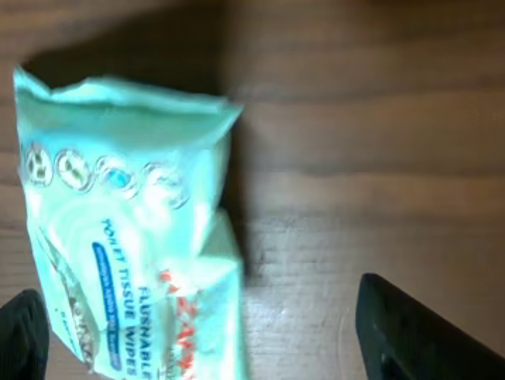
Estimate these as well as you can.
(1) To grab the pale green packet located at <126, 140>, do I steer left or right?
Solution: Left, no doubt.
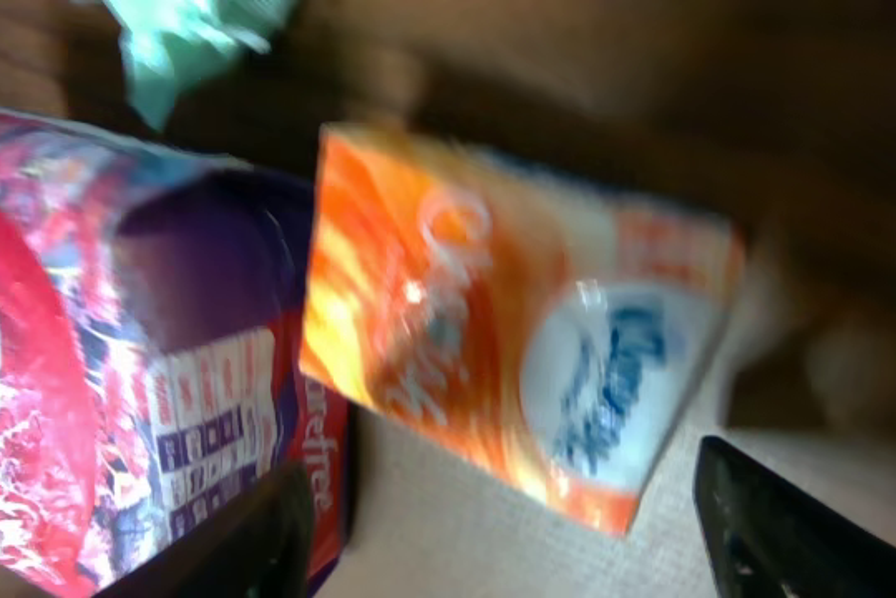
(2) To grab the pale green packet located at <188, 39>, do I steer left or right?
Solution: Left, no doubt.
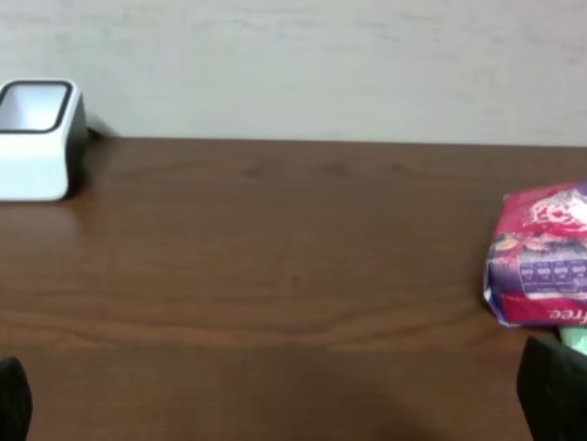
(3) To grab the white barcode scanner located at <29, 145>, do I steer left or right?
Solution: Left, no doubt.
